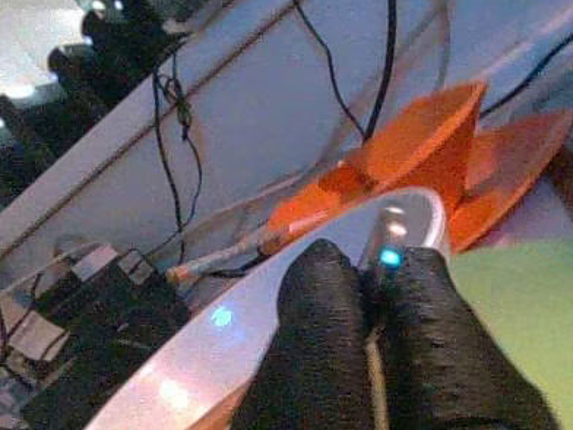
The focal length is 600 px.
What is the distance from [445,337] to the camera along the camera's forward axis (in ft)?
0.229

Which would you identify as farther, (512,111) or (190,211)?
(190,211)

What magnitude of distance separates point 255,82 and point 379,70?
125 millimetres

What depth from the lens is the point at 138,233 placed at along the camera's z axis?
27.87 inches

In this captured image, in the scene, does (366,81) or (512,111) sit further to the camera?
(366,81)

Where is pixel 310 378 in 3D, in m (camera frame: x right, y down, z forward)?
(0.003, 0.018, 0.064)

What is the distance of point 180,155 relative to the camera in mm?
650

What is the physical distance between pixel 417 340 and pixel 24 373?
0.692 metres

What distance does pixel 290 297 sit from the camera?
0.084m

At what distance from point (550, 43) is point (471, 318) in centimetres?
52.2

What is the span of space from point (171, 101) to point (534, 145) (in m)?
0.362

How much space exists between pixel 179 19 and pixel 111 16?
169mm

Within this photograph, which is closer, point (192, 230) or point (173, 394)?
point (173, 394)

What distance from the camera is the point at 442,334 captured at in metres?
0.070

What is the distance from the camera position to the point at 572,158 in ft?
1.075

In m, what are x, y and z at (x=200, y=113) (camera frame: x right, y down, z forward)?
(-0.089, -0.105, 0.626)

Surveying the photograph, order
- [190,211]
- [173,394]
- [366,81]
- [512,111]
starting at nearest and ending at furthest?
[173,394], [512,111], [366,81], [190,211]

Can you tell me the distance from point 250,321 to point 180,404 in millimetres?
46

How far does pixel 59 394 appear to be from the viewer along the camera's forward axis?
44.2cm

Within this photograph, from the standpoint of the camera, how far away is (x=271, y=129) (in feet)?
2.007

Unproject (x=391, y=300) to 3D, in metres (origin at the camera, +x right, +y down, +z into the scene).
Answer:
(0.015, 0.012, 0.084)

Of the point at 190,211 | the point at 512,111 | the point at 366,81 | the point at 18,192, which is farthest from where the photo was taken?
the point at 18,192

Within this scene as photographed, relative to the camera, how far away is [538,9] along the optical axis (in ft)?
1.720
